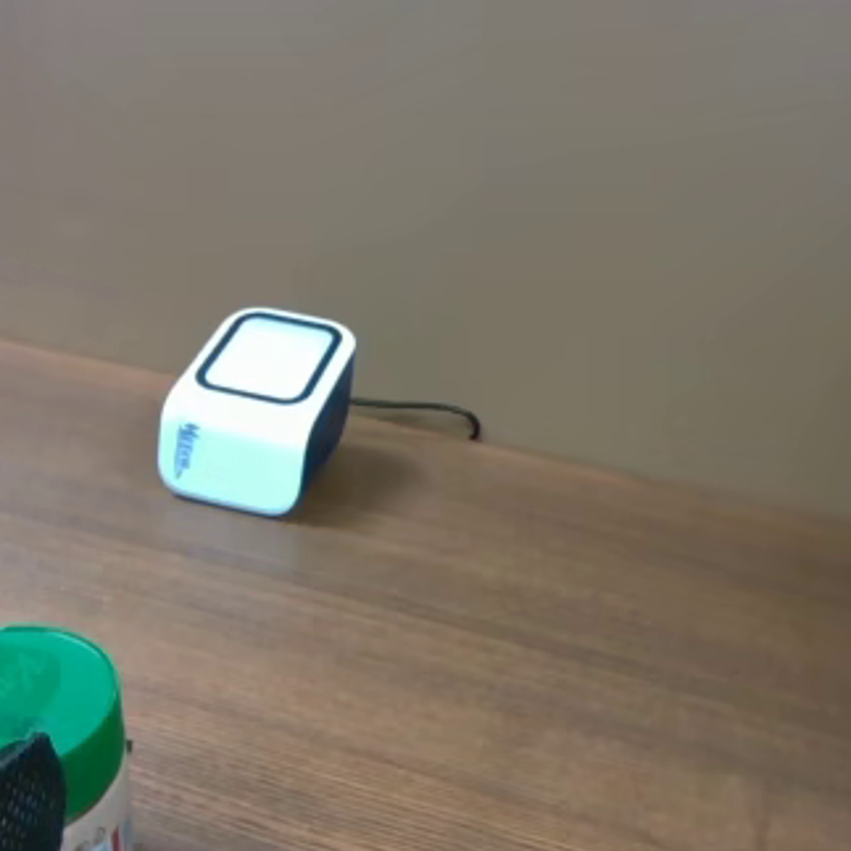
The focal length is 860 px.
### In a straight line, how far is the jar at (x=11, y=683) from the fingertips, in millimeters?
193

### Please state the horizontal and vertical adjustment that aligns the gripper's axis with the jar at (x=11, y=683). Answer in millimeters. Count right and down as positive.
[-130, 81]

